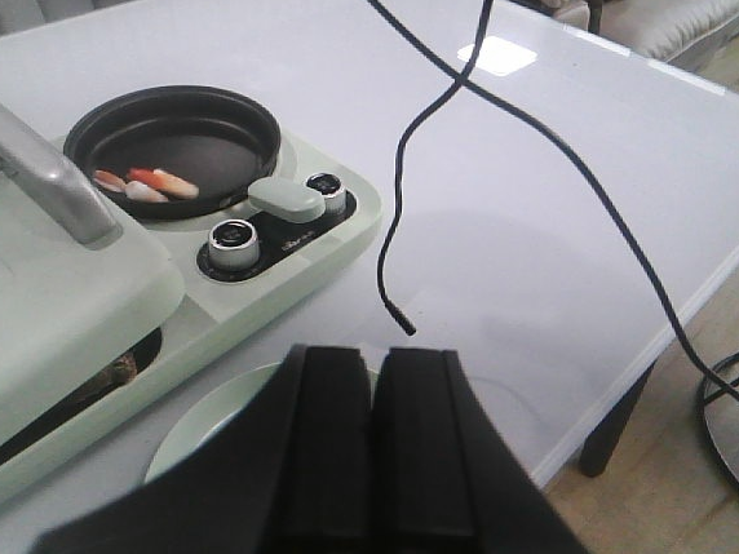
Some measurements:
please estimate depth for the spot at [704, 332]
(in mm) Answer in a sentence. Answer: From the viewpoint of this photo, the spot at [704, 332] is 1585 millimetres away.
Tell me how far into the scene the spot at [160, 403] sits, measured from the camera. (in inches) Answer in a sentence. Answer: From the viewpoint of this photo, the spot at [160, 403] is 16.7 inches away.
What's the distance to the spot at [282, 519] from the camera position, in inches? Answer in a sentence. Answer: In camera coordinates, the spot at [282, 519] has a depth of 2.8 inches.
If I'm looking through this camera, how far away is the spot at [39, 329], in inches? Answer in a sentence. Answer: The distance from the camera to the spot at [39, 329] is 12.8 inches.
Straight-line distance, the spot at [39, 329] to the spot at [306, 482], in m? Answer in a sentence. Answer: The spot at [39, 329] and the spot at [306, 482] sit about 0.294 metres from each other.
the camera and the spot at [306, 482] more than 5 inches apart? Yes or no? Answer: no
